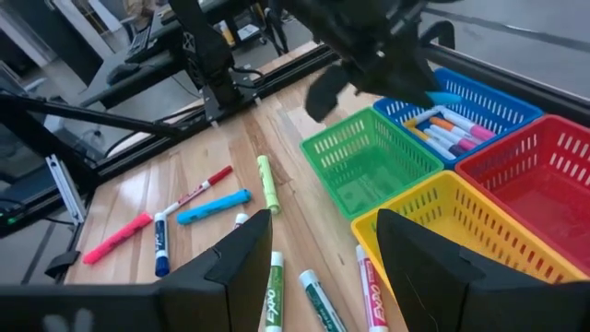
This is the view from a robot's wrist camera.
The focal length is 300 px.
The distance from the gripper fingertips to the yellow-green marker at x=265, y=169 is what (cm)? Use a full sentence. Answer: The distance separating the yellow-green marker at x=265, y=169 from the fingertips is 35.6cm.
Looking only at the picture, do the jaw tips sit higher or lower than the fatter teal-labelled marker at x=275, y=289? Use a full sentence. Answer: In the picture, the jaw tips appear higher than the fatter teal-labelled marker at x=275, y=289.
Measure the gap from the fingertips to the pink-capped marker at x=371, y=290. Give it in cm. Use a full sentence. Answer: Right now, the pink-capped marker at x=371, y=290 is 20.1cm from the gripper tips.
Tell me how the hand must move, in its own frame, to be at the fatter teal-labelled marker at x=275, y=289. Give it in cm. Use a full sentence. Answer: For the tool tip to get to the fatter teal-labelled marker at x=275, y=289, move it 3.3cm to the left, 17.3cm down and 15.3cm forward.
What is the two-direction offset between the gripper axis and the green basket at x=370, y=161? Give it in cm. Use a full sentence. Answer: The in-plane displacement from the gripper axis to the green basket at x=370, y=161 amounts to 9.0cm to the right and 8.1cm down.
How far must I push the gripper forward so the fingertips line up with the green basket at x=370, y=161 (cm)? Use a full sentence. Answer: The forward offset of the green basket at x=370, y=161 from the gripper's fingertips along the gripper's axis is 29.2cm.
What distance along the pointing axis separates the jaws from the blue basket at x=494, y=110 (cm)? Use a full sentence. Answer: Only counting the approach direction, the blue basket at x=494, y=110 is forward of the fingertip plane by 25.5cm.
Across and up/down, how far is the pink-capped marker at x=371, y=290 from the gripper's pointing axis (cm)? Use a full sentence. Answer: In the gripper frame, pointing the fingers straight at the pink-capped marker at x=371, y=290 calls for a shift of 5.9cm to the right and 14.8cm down.
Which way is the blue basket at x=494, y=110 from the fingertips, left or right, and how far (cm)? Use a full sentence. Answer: The lateral move that lines the hand up with the blue basket at x=494, y=110 is 22.2cm to the right.
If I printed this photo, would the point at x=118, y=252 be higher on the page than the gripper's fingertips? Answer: No.
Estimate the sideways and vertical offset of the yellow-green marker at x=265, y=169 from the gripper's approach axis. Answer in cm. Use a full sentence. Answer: To center the yellow-green marker at x=265, y=169 on the tool axis, the gripper moves 5.9cm to the left and 10.8cm down.
